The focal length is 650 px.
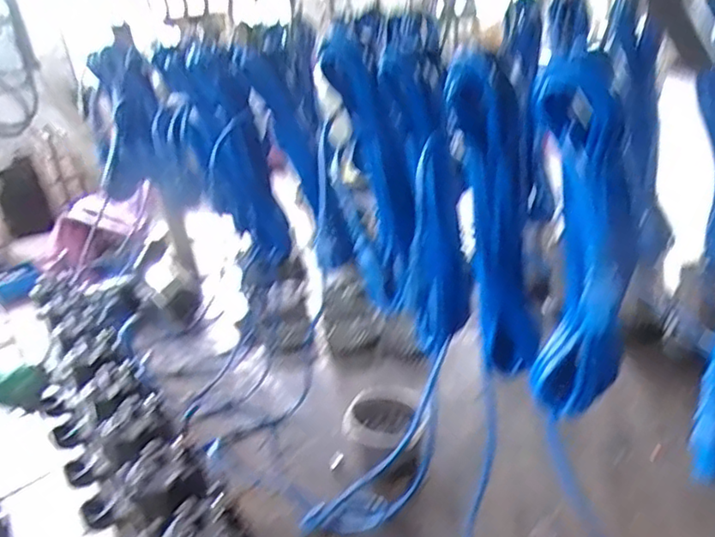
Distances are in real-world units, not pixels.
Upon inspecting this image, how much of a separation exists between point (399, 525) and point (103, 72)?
1.187m

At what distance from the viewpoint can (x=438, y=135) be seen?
0.663m

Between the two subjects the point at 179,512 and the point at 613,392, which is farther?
the point at 613,392

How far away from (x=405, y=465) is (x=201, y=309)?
0.887 meters

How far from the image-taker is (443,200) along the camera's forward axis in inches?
28.14

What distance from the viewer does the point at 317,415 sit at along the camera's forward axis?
4.080 ft

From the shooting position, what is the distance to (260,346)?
1.544 meters

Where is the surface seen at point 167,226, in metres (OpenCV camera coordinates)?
(-0.559, -0.122, 1.913)

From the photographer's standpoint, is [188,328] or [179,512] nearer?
[179,512]

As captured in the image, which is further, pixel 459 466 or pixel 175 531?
pixel 459 466

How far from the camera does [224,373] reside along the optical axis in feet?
4.790

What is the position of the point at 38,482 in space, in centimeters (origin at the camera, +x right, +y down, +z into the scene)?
(-110.0, 73.7, 223.9)

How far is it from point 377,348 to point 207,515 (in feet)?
2.532

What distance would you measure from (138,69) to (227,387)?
2.331 ft

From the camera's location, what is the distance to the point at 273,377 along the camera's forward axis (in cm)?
140.8

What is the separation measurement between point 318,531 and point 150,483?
0.973 ft

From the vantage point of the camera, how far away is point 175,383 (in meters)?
1.481

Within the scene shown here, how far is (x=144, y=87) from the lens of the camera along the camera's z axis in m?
1.392

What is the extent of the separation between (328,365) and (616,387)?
0.602 metres

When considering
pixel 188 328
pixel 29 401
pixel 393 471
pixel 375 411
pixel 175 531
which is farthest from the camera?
pixel 188 328

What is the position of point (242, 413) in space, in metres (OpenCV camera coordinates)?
(-0.228, 0.287, 1.286)

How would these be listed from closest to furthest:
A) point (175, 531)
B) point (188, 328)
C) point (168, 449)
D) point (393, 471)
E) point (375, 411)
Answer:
point (175, 531)
point (168, 449)
point (393, 471)
point (375, 411)
point (188, 328)

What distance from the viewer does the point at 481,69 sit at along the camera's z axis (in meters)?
0.539
